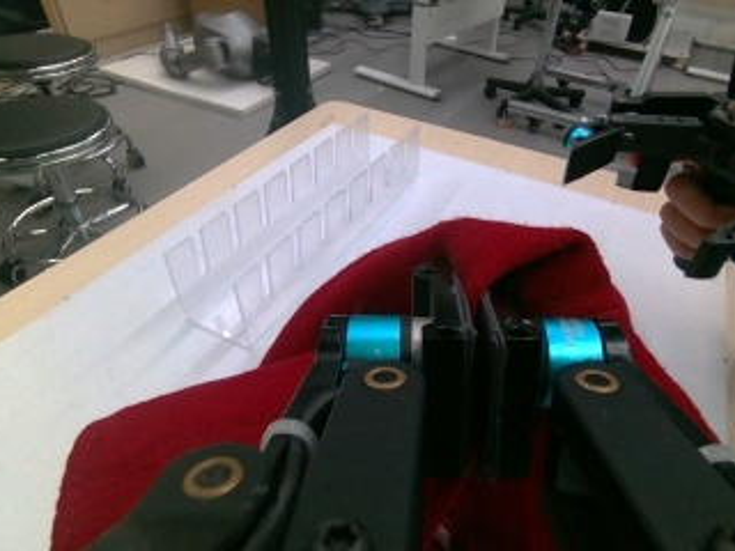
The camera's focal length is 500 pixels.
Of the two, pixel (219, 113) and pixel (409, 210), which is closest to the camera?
pixel (409, 210)
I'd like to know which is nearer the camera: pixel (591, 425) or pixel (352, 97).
pixel (591, 425)
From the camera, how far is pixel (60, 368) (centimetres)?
38 cm
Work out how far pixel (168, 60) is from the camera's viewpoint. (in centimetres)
239 cm
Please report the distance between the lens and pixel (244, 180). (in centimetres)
60 cm
